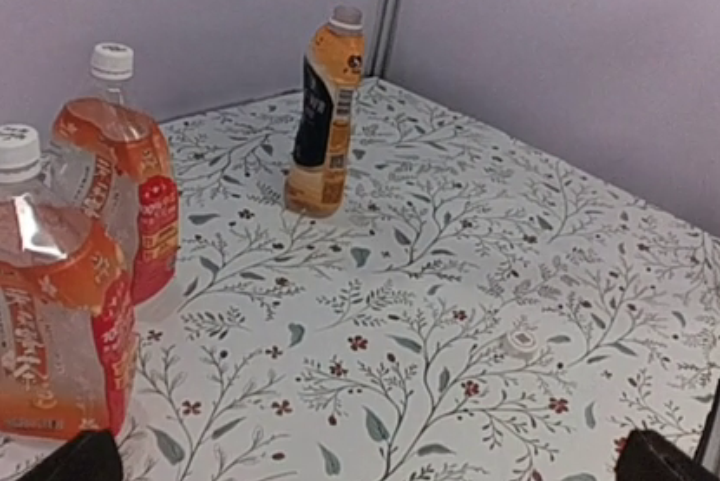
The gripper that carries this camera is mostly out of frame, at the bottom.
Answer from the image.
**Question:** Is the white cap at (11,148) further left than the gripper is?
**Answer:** Yes.

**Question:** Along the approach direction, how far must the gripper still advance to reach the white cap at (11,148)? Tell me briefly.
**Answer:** Looks like 6.2 in.

